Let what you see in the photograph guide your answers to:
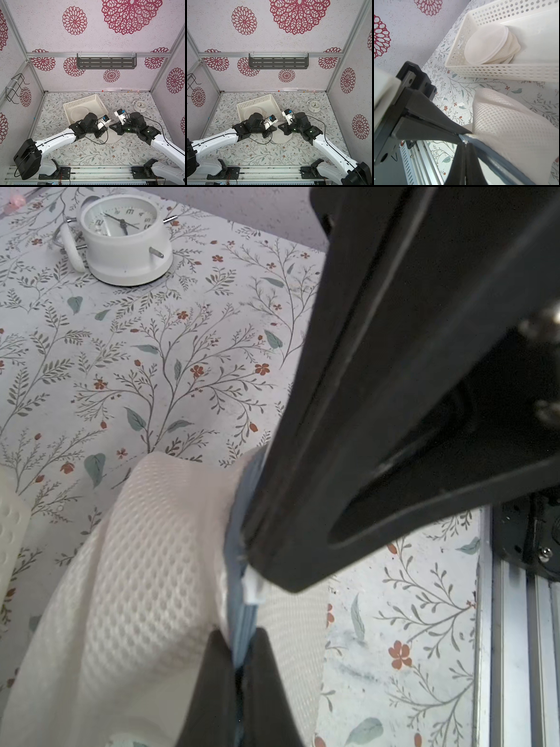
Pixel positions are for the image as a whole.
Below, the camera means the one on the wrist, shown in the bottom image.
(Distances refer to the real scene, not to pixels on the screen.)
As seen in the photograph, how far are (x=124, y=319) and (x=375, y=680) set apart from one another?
421mm

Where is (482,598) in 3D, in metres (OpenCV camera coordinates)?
(0.170, 0.105, 0.296)

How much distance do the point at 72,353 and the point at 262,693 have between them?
0.379 meters

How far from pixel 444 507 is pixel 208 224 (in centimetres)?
55.8

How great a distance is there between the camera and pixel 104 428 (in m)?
0.294

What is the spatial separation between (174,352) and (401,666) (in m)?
0.353

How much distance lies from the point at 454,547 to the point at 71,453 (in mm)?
361

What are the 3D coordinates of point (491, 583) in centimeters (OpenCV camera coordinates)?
(18.2, 9.6, 30.4)

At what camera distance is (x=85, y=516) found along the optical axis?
255mm

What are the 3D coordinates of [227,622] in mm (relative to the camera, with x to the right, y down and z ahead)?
(-14, 37, 81)

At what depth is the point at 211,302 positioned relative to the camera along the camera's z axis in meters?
0.402

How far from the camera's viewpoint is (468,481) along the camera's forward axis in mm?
70

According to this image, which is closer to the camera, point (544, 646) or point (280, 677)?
point (280, 677)

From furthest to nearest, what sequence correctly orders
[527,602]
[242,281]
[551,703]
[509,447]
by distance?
1. [242,281]
2. [527,602]
3. [551,703]
4. [509,447]

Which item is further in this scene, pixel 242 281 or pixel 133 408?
pixel 242 281

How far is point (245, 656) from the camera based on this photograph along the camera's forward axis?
7.8 centimetres

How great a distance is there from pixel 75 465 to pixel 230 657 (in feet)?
0.877

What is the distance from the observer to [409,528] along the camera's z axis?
73 mm

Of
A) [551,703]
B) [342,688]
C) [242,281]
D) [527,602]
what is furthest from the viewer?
[242,281]

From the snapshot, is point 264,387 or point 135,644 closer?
point 135,644

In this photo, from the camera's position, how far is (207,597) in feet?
0.287

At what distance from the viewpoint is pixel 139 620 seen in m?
0.089

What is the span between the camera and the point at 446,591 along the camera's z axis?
29.2 cm
